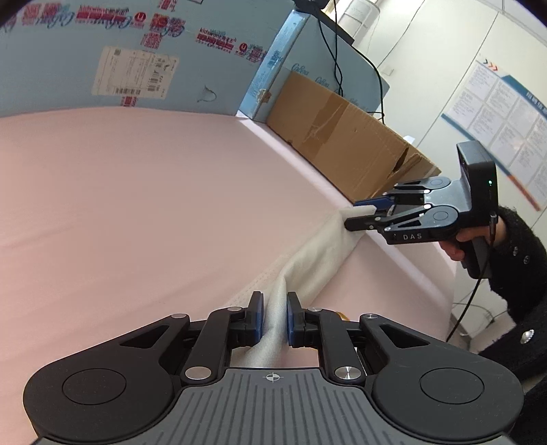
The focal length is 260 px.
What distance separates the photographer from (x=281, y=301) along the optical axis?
15.4 cm

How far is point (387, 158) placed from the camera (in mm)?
352

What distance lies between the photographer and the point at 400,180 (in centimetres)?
36.3

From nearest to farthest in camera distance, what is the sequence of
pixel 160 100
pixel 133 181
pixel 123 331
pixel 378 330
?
pixel 378 330 < pixel 123 331 < pixel 133 181 < pixel 160 100

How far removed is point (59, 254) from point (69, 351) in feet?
0.216

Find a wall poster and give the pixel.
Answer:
[503,123]

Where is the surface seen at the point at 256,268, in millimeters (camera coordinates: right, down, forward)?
(-14, 26, 204)

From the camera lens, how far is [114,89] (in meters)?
0.272

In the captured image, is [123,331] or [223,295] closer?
[123,331]

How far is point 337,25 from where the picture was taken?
1.400ft

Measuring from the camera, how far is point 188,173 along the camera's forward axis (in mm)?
258

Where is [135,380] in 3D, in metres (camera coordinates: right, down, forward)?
(-0.036, 0.037, 0.052)

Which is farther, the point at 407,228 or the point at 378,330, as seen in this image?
the point at 407,228

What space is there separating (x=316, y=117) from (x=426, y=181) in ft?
0.773

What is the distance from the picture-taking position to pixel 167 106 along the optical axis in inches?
14.16

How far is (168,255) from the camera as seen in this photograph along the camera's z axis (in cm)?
17.0

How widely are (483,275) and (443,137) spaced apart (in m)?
1.916

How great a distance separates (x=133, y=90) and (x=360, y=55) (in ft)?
1.868
